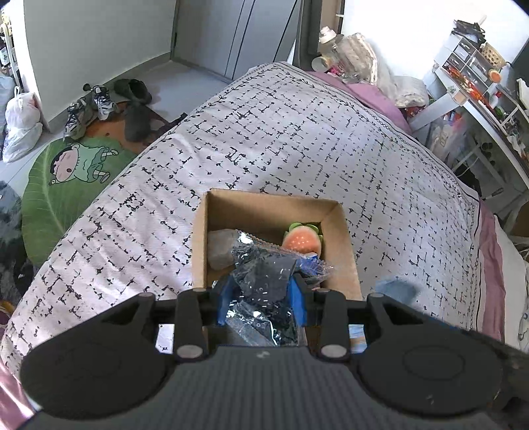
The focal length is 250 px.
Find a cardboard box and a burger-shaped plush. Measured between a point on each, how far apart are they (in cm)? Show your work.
Cardboard box: pixel (263, 215), depth ~ 29.0 cm
Burger-shaped plush: pixel (302, 237), depth ~ 29.9 cm
Gap in the image plane ~ 5.4 cm
Depth gap = 29.9 - 29.0 = 0.9 cm
Distance = sqrt(gap in the image plane**2 + depth gap**2) = sqrt(5.4**2 + 0.9**2) = 5.5 cm
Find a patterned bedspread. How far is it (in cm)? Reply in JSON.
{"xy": [280, 132], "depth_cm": 46.2}
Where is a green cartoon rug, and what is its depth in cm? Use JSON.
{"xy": [68, 176], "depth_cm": 76.6}
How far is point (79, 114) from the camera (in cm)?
81.4
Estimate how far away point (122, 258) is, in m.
0.27
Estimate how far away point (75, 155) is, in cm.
81.2
